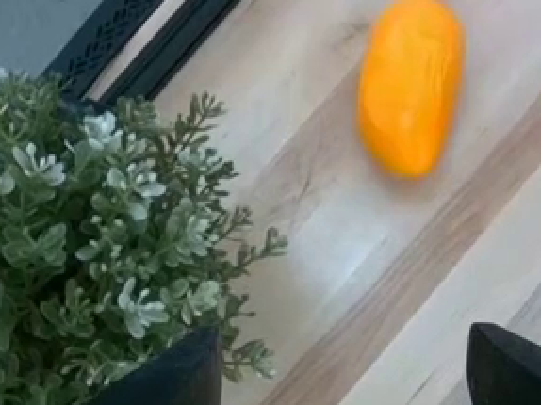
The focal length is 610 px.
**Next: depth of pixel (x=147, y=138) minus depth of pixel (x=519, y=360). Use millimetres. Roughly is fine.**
161 millimeters

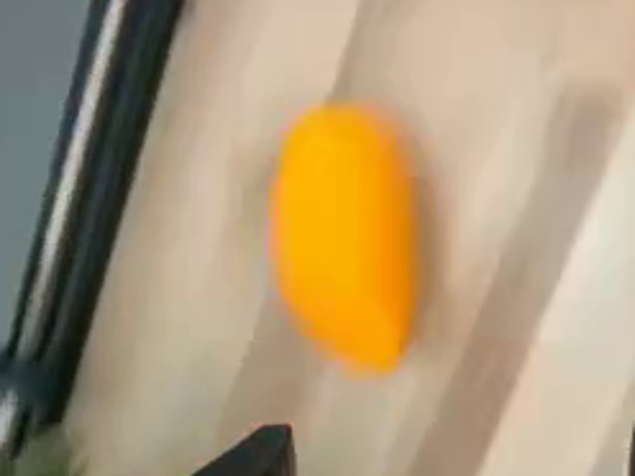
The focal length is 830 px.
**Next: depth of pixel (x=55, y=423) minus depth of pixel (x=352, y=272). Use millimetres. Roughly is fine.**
132 millimeters

